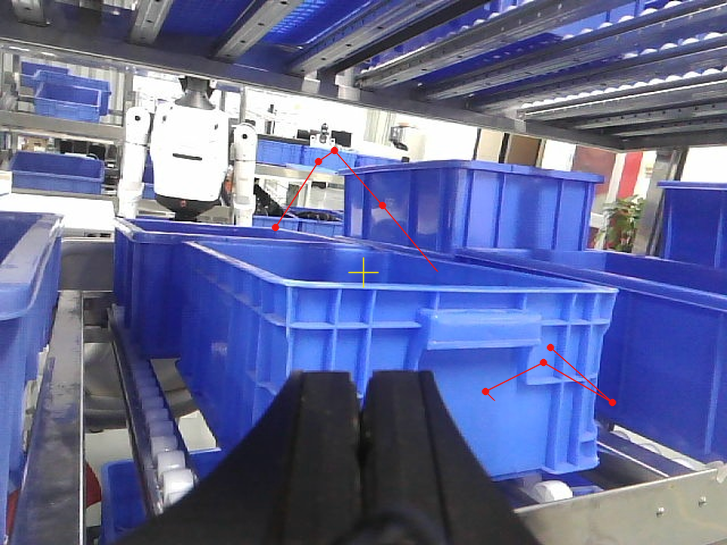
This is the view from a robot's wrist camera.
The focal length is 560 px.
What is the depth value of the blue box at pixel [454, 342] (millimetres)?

about 410 mm

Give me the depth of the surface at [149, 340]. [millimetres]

about 727 mm

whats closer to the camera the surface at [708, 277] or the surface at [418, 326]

the surface at [418, 326]

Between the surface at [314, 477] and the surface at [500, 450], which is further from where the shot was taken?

the surface at [500, 450]

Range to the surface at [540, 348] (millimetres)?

about 473 mm

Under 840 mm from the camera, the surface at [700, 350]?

yes

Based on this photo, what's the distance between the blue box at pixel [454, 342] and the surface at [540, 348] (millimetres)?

about 105 mm

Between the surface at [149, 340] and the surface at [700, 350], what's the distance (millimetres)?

about 634 mm

